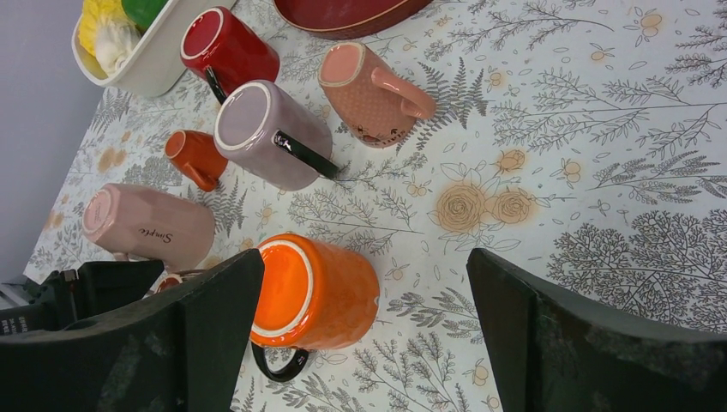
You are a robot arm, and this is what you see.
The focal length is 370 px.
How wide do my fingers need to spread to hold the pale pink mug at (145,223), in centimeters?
The pale pink mug at (145,223) is approximately 7.0 cm in width.
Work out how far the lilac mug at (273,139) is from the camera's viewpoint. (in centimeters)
The camera is separated from the lilac mug at (273,139) by 32.4 cm.
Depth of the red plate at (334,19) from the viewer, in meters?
Looking through the camera, the red plate at (334,19) is about 0.448 m away.
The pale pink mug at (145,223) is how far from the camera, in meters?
The distance from the camera to the pale pink mug at (145,223) is 0.375 m.
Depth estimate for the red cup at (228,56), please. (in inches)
The camera is separated from the red cup at (228,56) by 16.5 in.
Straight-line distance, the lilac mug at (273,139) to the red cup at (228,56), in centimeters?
The vector from the lilac mug at (273,139) to the red cup at (228,56) has a length of 16.6 cm.
